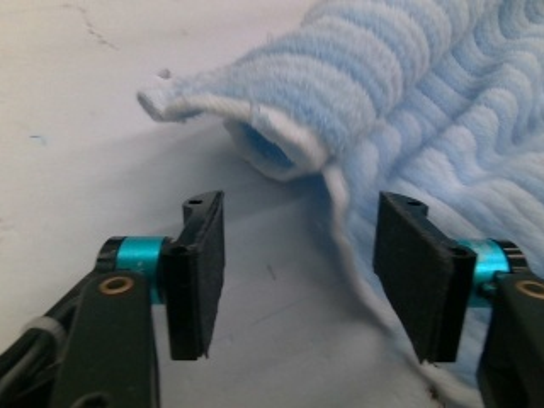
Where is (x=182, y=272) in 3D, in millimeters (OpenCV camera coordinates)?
(-17, 13, 71)

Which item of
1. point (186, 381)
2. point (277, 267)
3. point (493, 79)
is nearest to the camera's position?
point (186, 381)

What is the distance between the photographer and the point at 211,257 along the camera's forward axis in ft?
0.272

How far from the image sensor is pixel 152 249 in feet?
0.250

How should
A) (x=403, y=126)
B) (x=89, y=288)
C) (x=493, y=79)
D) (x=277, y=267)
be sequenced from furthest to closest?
1. (x=493, y=79)
2. (x=403, y=126)
3. (x=277, y=267)
4. (x=89, y=288)

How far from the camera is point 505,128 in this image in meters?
0.155

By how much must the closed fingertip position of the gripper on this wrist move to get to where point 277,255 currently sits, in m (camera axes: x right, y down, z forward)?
(-0.006, 0.010, 0.009)

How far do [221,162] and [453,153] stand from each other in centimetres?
8.6

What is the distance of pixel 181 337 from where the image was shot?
0.074 m

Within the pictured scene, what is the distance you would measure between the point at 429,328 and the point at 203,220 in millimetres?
53

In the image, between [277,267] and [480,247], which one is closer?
[480,247]

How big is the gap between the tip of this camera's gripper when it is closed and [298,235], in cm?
1.5

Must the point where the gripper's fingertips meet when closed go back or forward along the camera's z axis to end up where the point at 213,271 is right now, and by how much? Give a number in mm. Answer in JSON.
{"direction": "back", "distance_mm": 30}

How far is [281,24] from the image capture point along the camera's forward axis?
8.02 inches

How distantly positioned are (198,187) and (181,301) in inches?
2.59

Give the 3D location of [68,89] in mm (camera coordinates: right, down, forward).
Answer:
(-83, -47, 149)

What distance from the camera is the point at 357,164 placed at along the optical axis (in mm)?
117

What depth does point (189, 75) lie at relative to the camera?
6.54 inches

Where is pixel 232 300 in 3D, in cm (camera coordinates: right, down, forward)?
(-1.2, 2.9, 11.1)

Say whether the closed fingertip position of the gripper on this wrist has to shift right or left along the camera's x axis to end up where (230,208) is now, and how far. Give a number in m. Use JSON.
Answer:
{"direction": "left", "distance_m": 0.022}

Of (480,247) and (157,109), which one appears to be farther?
(157,109)

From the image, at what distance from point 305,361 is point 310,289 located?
0.85 inches

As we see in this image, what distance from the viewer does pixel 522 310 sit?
0.203 feet

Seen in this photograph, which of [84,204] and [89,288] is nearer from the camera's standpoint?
[89,288]

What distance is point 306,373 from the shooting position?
103mm

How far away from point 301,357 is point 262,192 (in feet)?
0.190

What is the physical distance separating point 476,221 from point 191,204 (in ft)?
0.282
